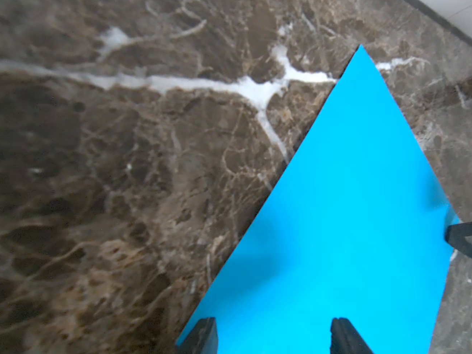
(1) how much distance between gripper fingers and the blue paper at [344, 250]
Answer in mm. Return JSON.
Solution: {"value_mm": 68}
